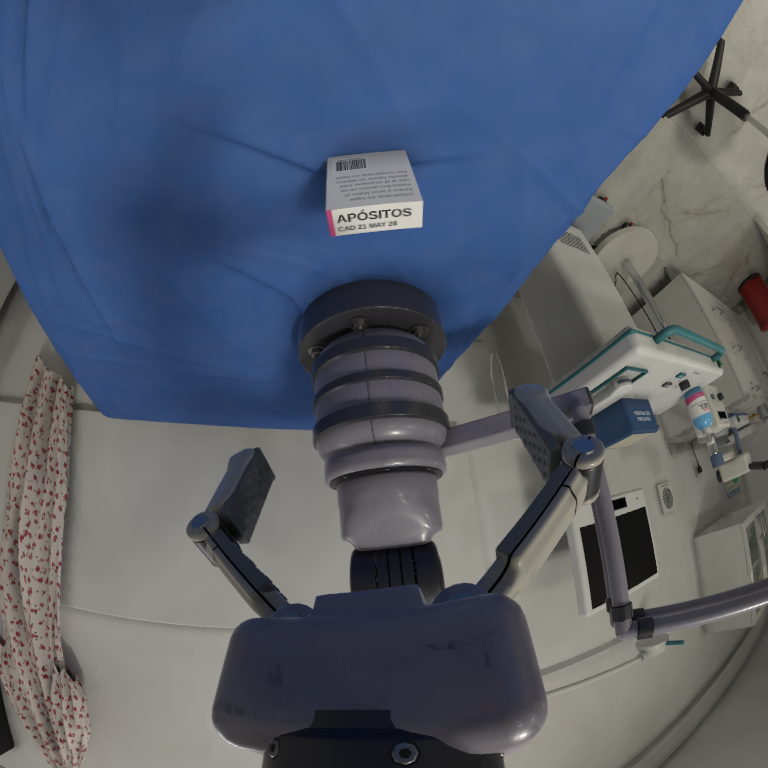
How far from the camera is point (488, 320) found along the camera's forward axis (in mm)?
515

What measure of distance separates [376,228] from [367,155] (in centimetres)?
8.7

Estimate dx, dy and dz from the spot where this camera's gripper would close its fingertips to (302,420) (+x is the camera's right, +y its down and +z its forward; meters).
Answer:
(-0.182, 0.063, 0.660)

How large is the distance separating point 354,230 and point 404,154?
9.6 centimetres

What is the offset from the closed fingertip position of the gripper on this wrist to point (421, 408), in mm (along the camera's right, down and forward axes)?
(40, 7, 247)

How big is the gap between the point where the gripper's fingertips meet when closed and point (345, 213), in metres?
0.180

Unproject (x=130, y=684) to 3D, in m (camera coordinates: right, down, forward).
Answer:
(-0.619, 0.734, 0.496)

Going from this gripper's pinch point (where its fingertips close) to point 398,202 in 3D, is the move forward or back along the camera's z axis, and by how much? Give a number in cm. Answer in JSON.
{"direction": "forward", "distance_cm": 10.5}

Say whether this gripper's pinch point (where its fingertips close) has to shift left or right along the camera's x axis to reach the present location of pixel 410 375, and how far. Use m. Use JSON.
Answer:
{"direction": "right", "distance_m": 0.029}

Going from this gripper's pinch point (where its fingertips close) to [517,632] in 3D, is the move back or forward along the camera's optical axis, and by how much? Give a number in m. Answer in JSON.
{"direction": "back", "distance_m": 0.086}

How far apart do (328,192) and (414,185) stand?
0.065 meters

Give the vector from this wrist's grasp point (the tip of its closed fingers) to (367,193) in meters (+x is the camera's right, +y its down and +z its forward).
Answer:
(-0.012, -0.160, 0.112)

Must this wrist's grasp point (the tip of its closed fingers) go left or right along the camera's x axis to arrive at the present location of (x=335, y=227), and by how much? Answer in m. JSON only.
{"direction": "left", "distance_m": 0.036}

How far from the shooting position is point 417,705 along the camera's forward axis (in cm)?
3.5

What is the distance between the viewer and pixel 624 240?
1.271m

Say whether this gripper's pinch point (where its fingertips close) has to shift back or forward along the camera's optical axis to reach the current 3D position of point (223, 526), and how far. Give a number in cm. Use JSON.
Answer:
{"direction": "back", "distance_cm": 3.0}

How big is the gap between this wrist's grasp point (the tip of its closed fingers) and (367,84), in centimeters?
27.3

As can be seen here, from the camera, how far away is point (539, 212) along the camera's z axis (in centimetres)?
34.5

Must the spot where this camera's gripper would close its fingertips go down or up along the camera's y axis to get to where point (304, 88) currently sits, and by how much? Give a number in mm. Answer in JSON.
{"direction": "up", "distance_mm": 254}

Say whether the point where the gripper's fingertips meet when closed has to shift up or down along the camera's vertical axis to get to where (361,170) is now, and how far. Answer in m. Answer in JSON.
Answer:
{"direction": "up", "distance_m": 0.194}
